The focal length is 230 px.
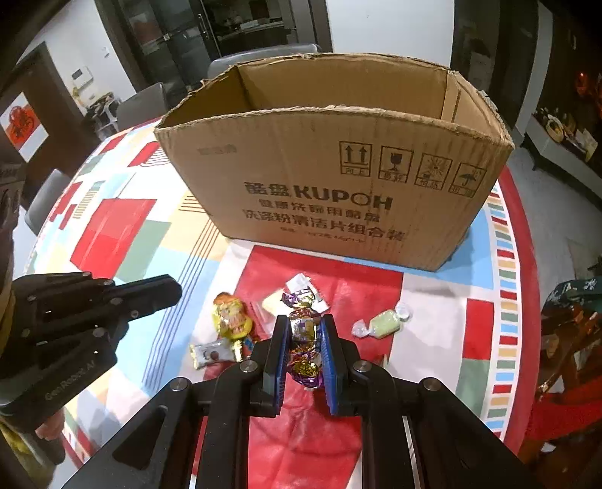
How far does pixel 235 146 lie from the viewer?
0.429 feet

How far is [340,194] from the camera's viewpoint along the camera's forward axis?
145mm

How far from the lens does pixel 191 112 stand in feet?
0.542

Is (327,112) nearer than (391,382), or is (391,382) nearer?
(391,382)

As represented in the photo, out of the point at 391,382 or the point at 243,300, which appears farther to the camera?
the point at 243,300

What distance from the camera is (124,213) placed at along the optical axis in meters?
0.340

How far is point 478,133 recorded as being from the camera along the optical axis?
7.6cm

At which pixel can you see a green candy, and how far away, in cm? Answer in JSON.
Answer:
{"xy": [381, 323], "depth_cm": 17.7}

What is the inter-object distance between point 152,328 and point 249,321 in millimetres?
128

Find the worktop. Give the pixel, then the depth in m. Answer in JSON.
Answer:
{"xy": [432, 301], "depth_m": 0.187}

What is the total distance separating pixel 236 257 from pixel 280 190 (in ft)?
0.379

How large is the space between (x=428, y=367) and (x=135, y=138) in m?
0.879

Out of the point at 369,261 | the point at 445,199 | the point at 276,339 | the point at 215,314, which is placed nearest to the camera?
the point at 276,339

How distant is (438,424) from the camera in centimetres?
4.4

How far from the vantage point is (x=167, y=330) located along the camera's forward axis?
21.3 centimetres

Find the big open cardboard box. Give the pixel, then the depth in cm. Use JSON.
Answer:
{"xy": [330, 195], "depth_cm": 14.9}

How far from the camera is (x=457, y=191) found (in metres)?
0.109

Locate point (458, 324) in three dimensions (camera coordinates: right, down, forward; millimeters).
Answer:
(145, 72, 170)

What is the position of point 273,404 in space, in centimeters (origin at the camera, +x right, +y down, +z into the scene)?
(-0.9, 5.2, 6.3)

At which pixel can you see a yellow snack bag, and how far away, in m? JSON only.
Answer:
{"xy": [229, 318], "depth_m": 0.193}

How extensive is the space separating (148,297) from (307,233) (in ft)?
0.446
